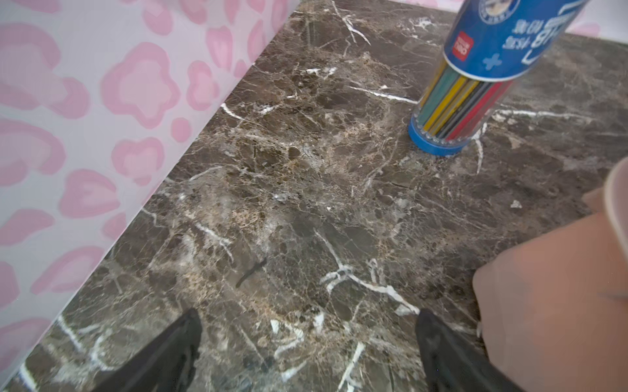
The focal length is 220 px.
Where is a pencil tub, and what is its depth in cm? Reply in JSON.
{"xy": [502, 33], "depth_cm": 14.1}
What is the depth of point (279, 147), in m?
0.273
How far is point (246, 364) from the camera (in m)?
0.187
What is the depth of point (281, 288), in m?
0.209
